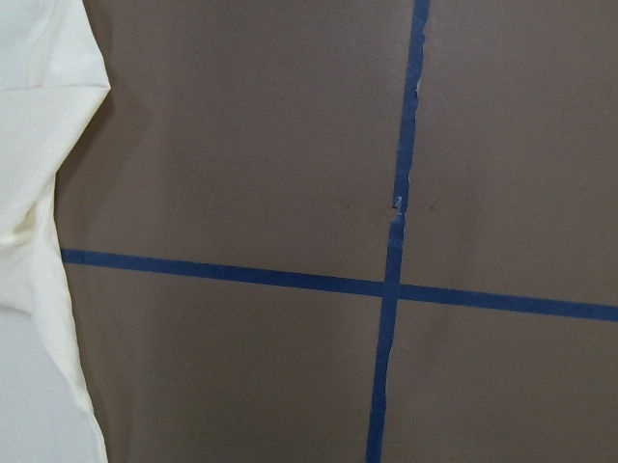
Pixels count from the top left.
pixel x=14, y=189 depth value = 30.7 centimeters.
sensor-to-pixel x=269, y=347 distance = 30.0 centimeters.
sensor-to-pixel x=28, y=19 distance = 31.5 centimeters.
